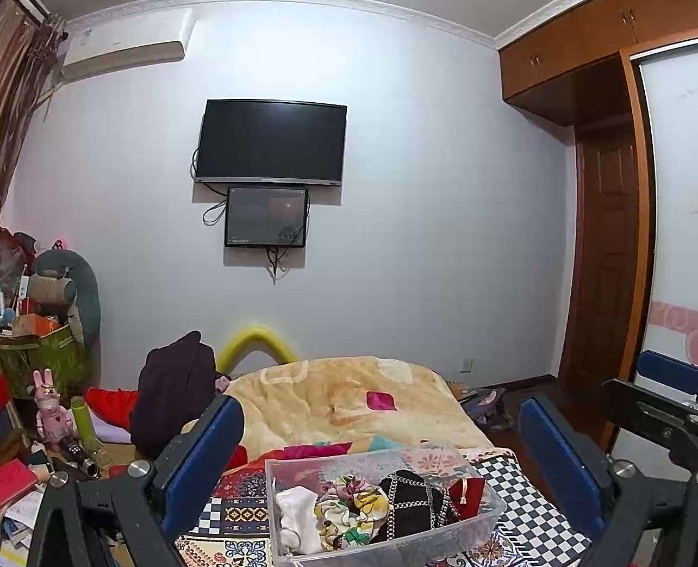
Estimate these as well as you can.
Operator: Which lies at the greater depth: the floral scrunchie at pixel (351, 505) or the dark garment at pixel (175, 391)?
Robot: the dark garment
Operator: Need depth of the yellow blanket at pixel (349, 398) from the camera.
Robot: 0.90 m
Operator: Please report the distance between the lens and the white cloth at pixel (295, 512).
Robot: 0.30 m
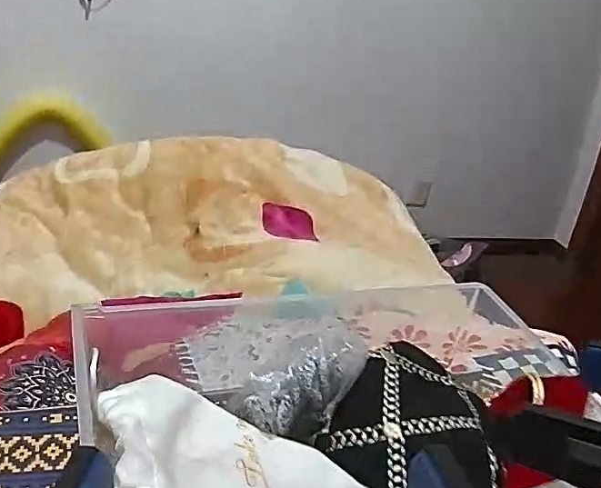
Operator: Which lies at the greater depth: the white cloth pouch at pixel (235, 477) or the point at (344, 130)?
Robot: the point at (344, 130)
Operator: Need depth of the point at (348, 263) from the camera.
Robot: 0.77 m
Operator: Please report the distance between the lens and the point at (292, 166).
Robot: 0.91 m
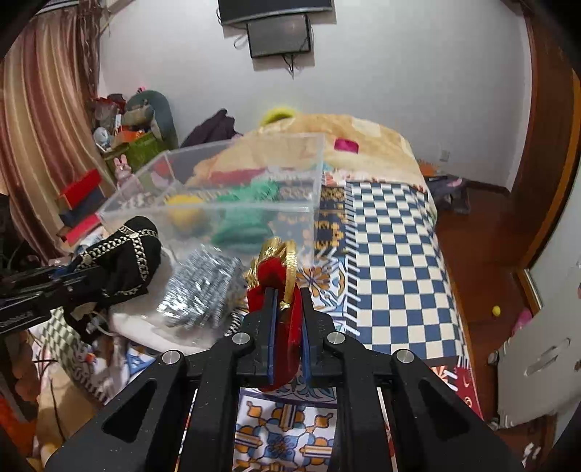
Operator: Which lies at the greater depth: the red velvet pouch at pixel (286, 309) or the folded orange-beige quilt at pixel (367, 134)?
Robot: the folded orange-beige quilt
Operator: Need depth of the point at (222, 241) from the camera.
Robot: 0.20 m
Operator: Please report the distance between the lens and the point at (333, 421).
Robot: 0.11 m
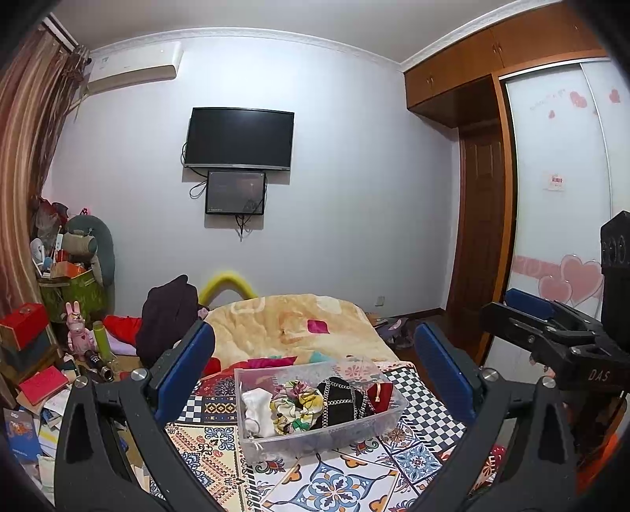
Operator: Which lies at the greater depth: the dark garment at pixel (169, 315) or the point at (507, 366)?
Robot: the point at (507, 366)
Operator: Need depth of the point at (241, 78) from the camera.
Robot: 1.40 m
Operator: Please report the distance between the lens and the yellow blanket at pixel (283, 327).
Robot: 0.91 m
